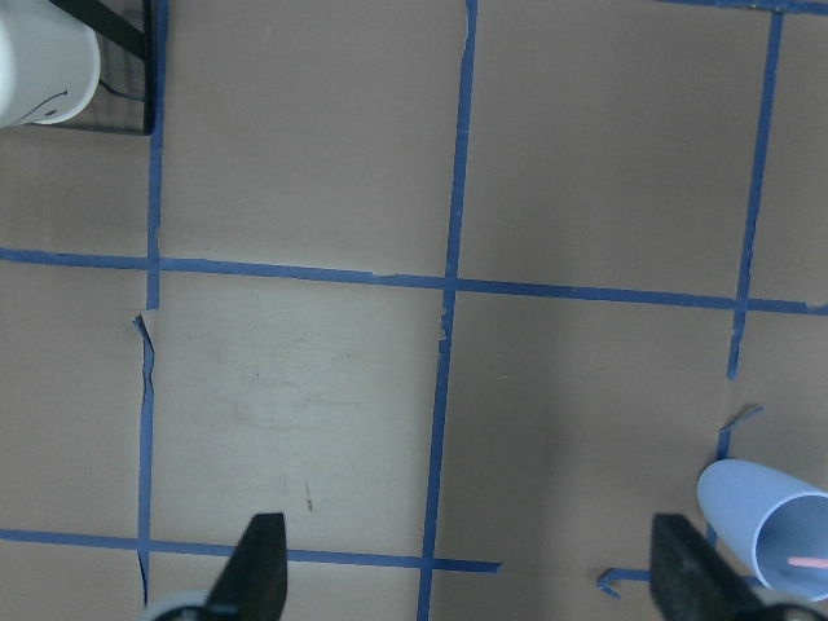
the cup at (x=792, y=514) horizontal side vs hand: Right.
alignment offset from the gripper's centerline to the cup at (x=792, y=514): Right: 10.9 in / down: 5.1 in.
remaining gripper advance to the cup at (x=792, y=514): 11.4 in.
